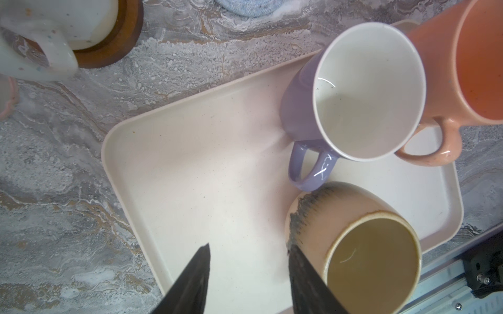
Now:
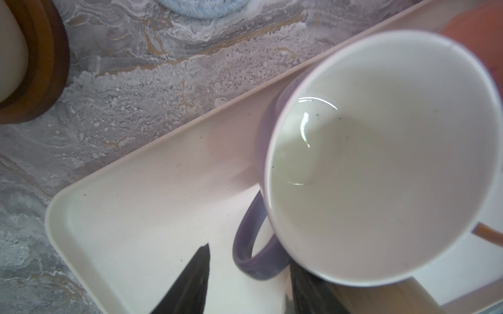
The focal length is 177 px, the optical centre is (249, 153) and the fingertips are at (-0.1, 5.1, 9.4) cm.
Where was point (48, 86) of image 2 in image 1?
[126, 42]
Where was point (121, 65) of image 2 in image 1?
[180, 37]
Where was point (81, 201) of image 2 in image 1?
[130, 137]
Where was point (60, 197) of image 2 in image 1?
[117, 129]
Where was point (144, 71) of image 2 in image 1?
[196, 44]
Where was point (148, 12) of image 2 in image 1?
[206, 5]
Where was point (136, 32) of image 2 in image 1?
[194, 16]
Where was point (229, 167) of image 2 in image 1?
[250, 123]
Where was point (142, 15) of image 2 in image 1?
[200, 6]
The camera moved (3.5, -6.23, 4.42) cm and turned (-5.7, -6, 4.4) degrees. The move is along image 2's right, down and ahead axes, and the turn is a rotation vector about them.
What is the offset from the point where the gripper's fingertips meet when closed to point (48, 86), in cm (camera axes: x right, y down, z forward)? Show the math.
In image 1: (126, 42)
Lens distortion: small
Without the rotation = (126, 42) rotated by (5.7, 6, -4.4) degrees = (136, 34)
Disparity in x = 136 - 48 = 88 px
Pixels from centre = 136 - 249 = -113 px
Depth = (focal length * move right - pixels from centre * move ahead) / disparity = (177 * 3.5 - (-113) * 4.42) / 88 = (619.5 - (-499.46)) / 88 = 1118.96 / 88 = 12.7 cm
Right of the camera ~ -14.5 cm
Down from the camera ~ -4.5 cm
From the fingertips = (right, down, depth) - fingertips = (-14.5, -4.5, 12.7) - (-0.1, 5.1, 9.4) = (-14.4, -9.6, 3.3) cm
Would the fingertips close on that exact spot? no
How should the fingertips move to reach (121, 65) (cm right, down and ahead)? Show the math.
In image 1: (180, 37)
Lens distortion: small
Without the rotation = (180, 37) rotated by (5.7, 6, -4.4) degrees = (187, 21)
Disparity in x = 187 - 121 = 66 px
Pixels from centre = 187 - 249 = -62 px
Depth = (focal length * move right - pixels from centre * move ahead) / disparity = (177 * 3.5 - (-62) * 4.42) / 66 = (619.5 - (-274.04)) / 66 = 893.54 / 66 = 13.5 cm
Right of the camera ~ -9.8 cm
Down from the camera ~ -6.3 cm
From the fingertips = (right, down, depth) - fingertips = (-9.8, -6.3, 13.5) - (-0.1, 5.1, 9.4) = (-9.7, -11.4, 4.1) cm
Would the fingertips close on that exact spot? no
